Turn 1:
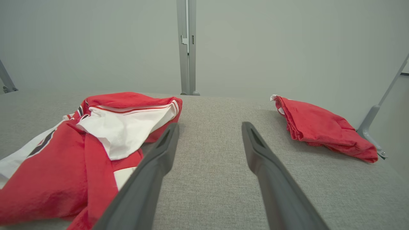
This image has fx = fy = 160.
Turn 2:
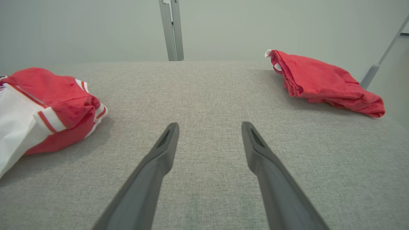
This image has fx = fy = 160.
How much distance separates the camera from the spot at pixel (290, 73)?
~248 mm

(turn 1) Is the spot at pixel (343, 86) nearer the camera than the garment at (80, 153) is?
no

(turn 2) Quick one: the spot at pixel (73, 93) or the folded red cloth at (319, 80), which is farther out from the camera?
the folded red cloth at (319, 80)

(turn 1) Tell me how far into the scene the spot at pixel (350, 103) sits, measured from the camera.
~768 mm

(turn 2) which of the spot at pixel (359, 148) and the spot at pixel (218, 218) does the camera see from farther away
the spot at pixel (359, 148)

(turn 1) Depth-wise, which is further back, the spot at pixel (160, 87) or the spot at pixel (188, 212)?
the spot at pixel (160, 87)

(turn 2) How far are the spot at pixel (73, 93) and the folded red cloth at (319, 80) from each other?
~326 mm

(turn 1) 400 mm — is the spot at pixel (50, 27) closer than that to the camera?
no

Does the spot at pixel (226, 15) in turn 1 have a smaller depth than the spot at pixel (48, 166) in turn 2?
no

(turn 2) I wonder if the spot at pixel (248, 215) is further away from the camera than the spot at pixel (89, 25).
no

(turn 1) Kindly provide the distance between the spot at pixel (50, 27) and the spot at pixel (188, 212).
~893 mm

